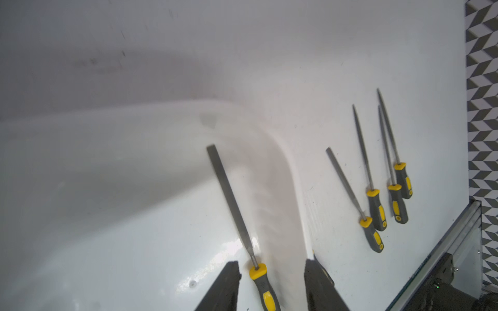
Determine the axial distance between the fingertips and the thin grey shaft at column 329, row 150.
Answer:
14.5 cm
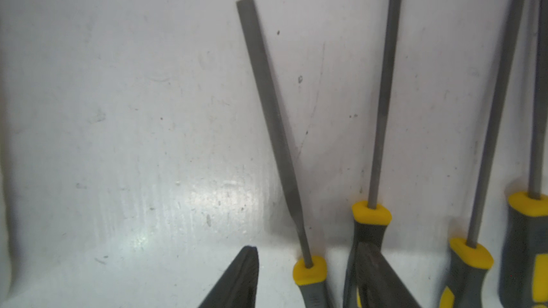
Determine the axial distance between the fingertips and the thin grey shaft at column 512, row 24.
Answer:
3.0 cm
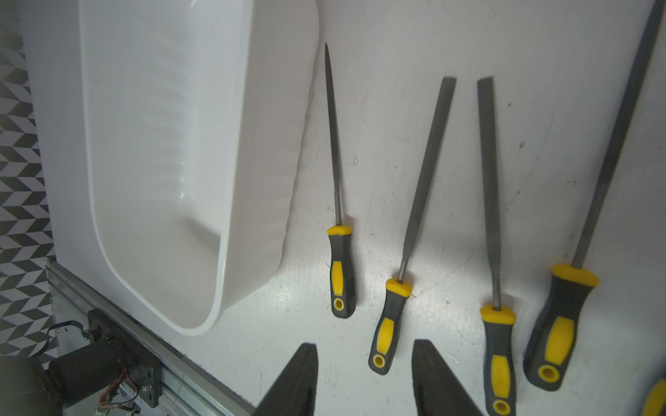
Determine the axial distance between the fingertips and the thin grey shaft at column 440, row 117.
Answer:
7.9 cm
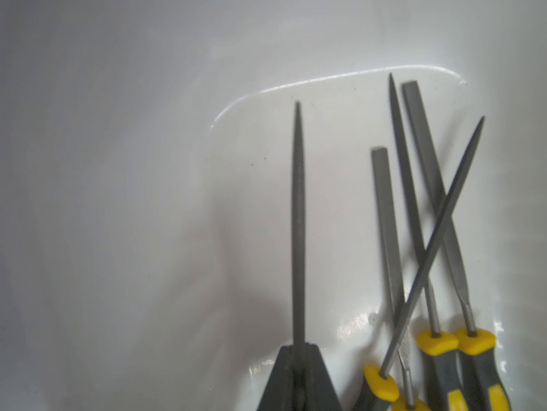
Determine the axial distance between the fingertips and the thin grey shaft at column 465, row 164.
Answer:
4.8 cm
